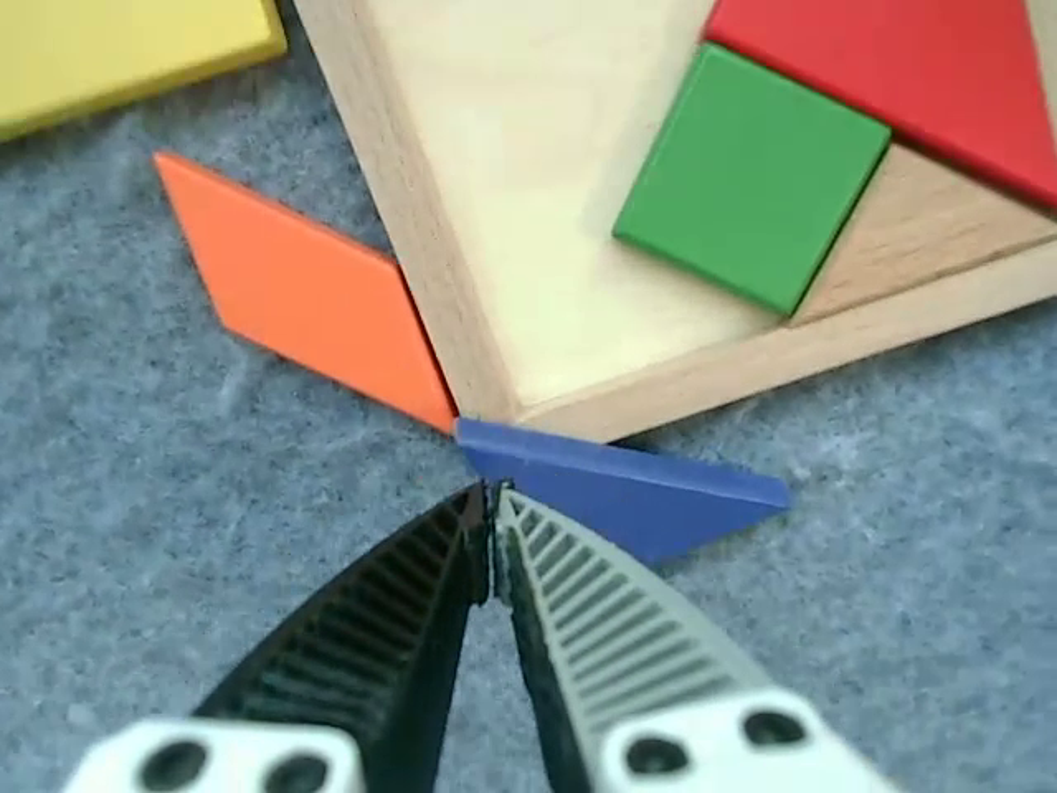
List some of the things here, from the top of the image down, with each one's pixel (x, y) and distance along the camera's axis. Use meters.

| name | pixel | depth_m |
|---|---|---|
| yellow block | [61, 60] | 0.132 |
| red block | [962, 81] | 0.123 |
| wooden tray | [499, 144] | 0.137 |
| green square block | [752, 175] | 0.128 |
| brown wooden triangle block | [919, 220] | 0.128 |
| orange parallelogram block | [279, 280] | 0.139 |
| blue triangle block | [654, 508] | 0.143 |

